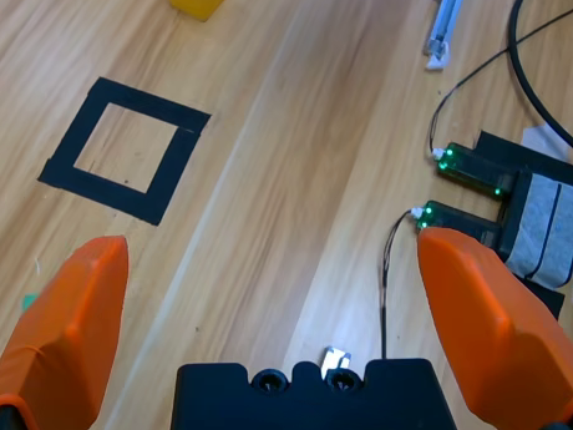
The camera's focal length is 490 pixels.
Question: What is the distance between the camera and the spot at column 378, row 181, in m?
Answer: approximately 0.378 metres

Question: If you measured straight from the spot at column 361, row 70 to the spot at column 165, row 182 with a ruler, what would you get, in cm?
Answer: approximately 18.7 centimetres

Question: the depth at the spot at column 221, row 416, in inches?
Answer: approximately 2.8 inches

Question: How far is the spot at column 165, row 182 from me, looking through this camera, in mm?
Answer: approximately 367 millimetres

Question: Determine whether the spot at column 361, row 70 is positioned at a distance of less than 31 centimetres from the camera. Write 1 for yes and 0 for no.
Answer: 0

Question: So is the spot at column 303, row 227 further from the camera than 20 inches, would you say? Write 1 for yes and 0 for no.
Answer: 0

